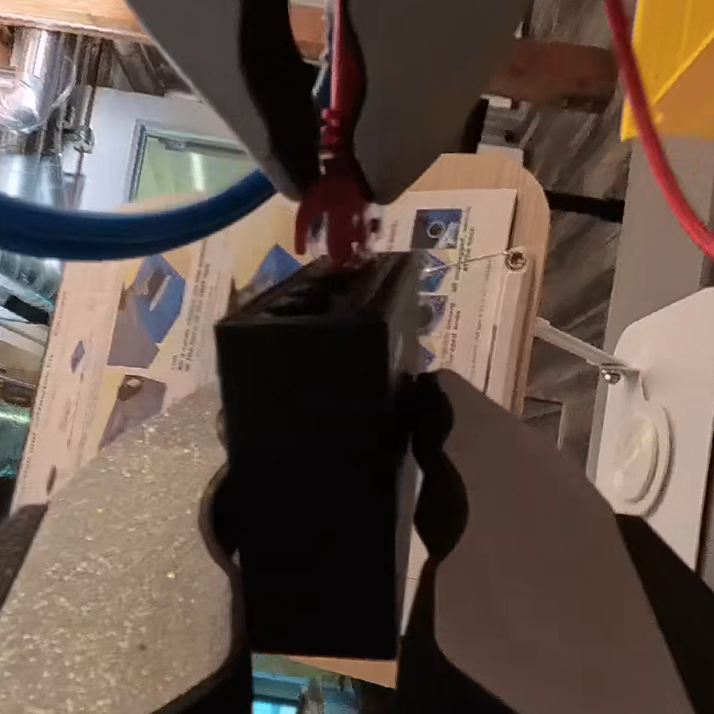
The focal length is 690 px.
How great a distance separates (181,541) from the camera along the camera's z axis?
0.084 m

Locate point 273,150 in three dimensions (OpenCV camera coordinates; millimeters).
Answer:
(-14, -34, 123)

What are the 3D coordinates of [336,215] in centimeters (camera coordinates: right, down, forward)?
(-0.4, -2.5, 13.1)

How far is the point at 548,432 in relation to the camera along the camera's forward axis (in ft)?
10.109

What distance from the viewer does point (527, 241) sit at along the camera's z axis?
44.0cm

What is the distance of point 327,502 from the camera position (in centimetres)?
9.7

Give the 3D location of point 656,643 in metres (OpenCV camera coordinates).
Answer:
(0.033, 0.031, 0.073)

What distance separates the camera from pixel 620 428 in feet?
1.788

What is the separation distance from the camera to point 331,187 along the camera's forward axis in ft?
0.425

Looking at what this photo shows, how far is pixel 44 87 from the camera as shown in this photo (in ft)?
10.617

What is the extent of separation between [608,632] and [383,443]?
0.119 feet

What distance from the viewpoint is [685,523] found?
0.429m

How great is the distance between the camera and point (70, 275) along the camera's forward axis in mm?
642
